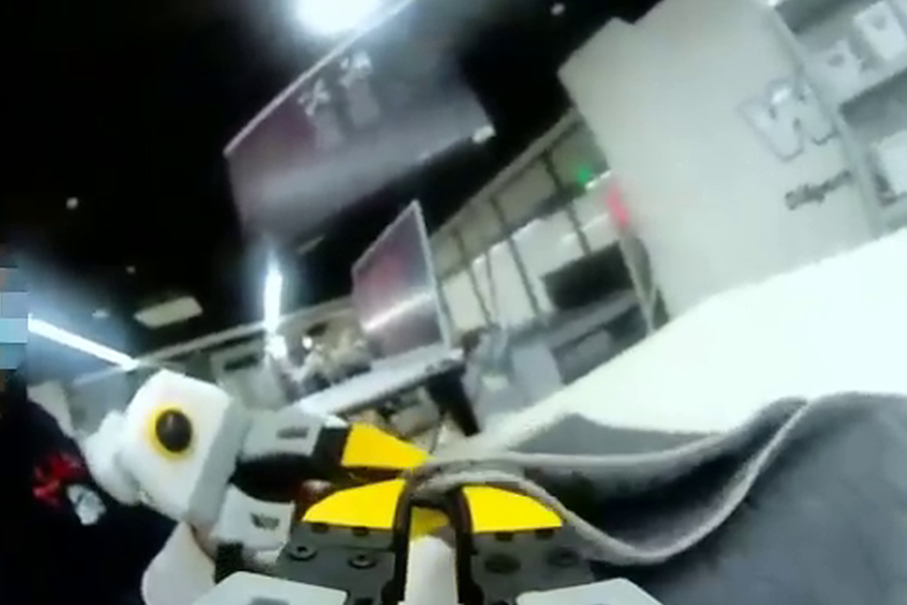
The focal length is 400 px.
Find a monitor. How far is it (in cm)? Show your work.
Location: (398, 291)
Opposite edges: (382, 233), (408, 350)
Apparent size = sqrt((408 - 382)^2 + (350 - 233)^2) = 120 px
Actual size ≈ 22.1 cm
Depth = focal length * actual size / apparent size = 400 * 22.1 / 120 = 73.7 cm
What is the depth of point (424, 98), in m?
0.605
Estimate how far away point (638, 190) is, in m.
2.435
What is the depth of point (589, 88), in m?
2.498
